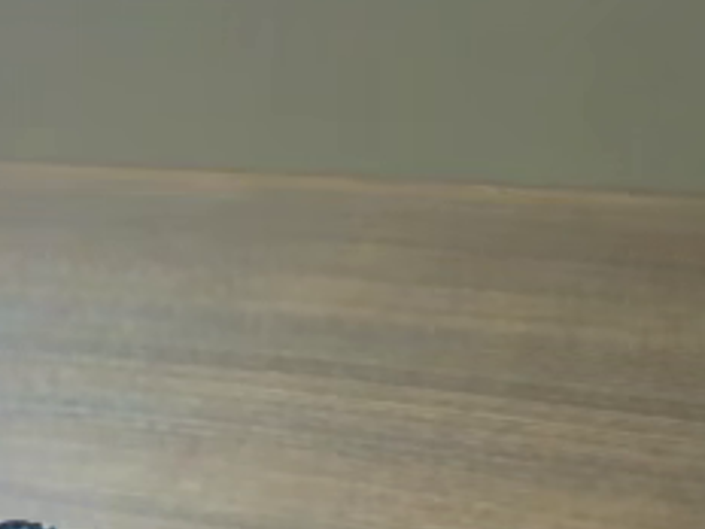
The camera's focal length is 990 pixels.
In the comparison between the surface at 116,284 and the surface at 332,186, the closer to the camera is the surface at 116,284.
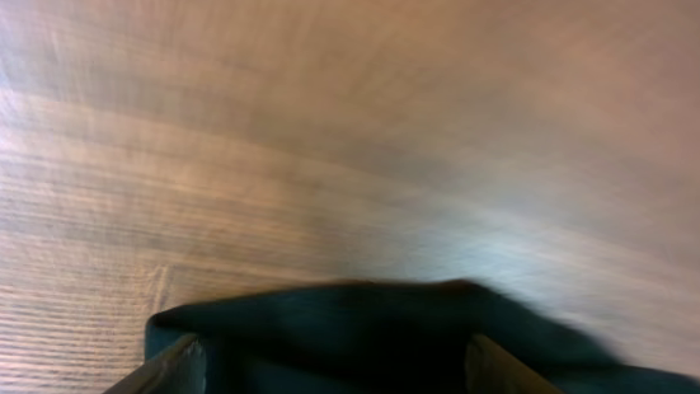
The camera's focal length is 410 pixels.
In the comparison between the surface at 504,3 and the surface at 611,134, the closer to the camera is the surface at 504,3.
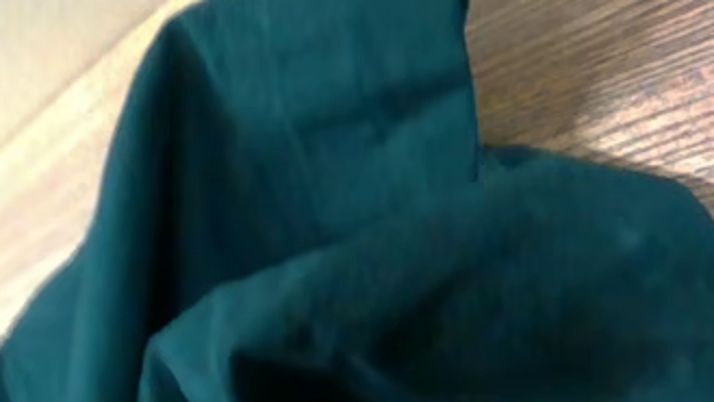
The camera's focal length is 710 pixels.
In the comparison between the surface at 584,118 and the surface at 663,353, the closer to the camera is the surface at 663,353.
